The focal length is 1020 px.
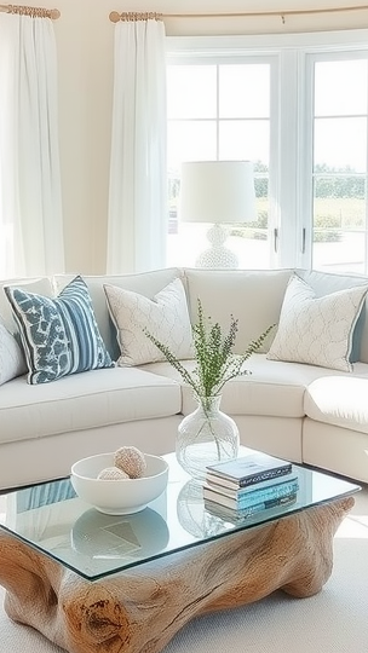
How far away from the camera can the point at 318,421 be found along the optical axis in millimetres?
4499

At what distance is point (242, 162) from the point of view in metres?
5.41

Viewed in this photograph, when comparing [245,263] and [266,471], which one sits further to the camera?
[245,263]

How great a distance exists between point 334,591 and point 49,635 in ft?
3.23

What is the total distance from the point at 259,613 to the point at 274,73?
361cm

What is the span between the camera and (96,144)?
20.4 feet

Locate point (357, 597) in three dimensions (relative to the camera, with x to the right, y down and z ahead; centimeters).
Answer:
(57, 89, 333)

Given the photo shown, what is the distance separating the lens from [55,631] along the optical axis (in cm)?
294

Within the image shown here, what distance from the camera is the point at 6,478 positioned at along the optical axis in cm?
426

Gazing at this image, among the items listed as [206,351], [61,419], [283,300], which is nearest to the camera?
[206,351]

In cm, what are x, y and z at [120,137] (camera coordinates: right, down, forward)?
(-37, -112, 602)

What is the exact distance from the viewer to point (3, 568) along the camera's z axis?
2993 mm

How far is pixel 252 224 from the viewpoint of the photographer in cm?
608

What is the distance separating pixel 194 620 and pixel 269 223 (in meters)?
3.27

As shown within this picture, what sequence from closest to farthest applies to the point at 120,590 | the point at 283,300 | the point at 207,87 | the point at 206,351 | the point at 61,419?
1. the point at 120,590
2. the point at 206,351
3. the point at 61,419
4. the point at 283,300
5. the point at 207,87

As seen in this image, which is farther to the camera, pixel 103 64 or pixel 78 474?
pixel 103 64

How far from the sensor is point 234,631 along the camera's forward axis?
3.11m

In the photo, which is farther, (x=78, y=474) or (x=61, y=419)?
(x=61, y=419)

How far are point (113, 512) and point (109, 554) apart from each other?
0.30 m

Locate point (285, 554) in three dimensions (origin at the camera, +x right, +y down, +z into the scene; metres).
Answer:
(0.31, 0.70, 3.12)

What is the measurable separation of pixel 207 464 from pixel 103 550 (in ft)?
2.15

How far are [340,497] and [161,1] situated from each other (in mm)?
3799

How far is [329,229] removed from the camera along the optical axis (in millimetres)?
5919
